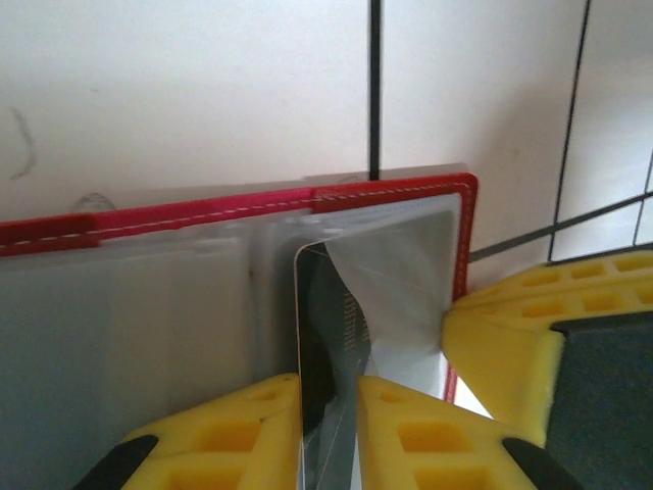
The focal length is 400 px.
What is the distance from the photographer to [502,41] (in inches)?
4.63

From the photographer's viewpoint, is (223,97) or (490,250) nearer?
(223,97)

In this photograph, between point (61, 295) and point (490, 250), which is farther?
point (490, 250)

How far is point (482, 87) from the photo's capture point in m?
0.117

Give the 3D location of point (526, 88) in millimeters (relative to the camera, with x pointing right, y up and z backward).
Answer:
(66, 52, -130)

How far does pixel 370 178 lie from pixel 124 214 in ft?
0.186

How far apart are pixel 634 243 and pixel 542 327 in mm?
186

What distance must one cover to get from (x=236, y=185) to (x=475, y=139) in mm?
78

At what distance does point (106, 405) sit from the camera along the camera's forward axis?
0.073 meters

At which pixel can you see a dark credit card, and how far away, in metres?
[323, 326], 0.093 metres

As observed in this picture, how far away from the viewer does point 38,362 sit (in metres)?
0.065

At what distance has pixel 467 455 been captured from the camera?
0.194 feet

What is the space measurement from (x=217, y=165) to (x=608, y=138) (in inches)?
7.03

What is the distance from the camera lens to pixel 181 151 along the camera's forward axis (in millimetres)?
72

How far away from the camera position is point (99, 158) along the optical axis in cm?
6.5

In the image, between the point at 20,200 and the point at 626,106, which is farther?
the point at 626,106

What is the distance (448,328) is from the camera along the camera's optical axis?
123mm

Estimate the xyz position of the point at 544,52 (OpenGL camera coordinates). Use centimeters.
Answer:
(7.2, 6.4, -13.1)
